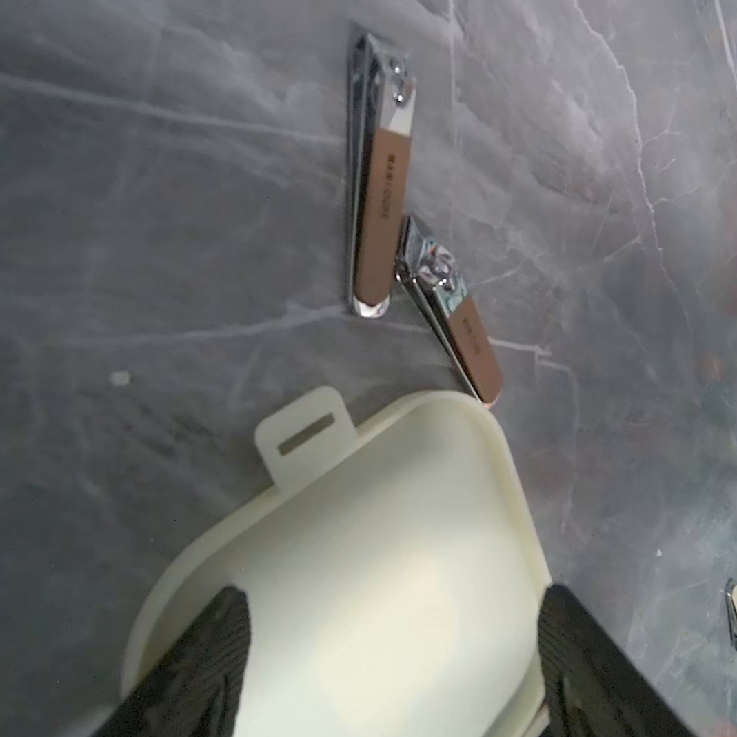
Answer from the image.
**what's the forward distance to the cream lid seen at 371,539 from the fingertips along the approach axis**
About 2.6 centimetres along the axis.

